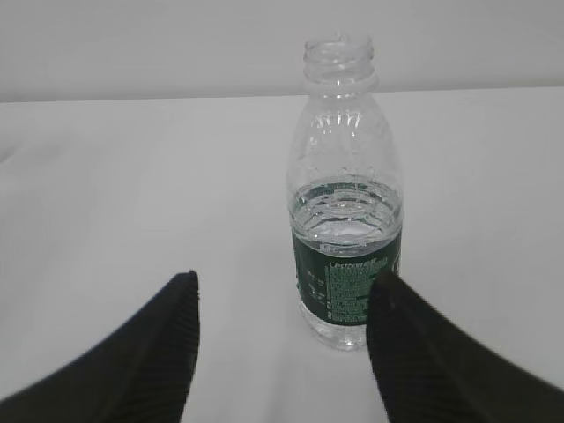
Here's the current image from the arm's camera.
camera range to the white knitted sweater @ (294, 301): white knitted sweater not found
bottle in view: yes
